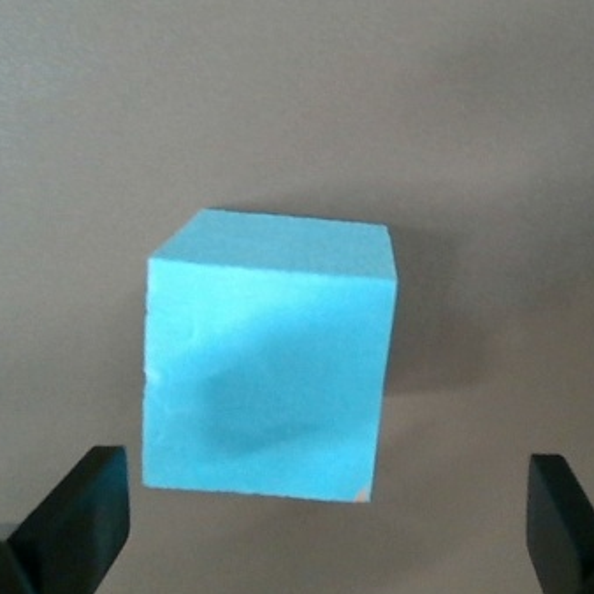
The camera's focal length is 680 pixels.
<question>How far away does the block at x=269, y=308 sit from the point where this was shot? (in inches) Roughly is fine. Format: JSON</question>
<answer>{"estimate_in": 6}</answer>
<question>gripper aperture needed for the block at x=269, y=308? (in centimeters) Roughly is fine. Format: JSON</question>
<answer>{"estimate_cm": 6}</answer>
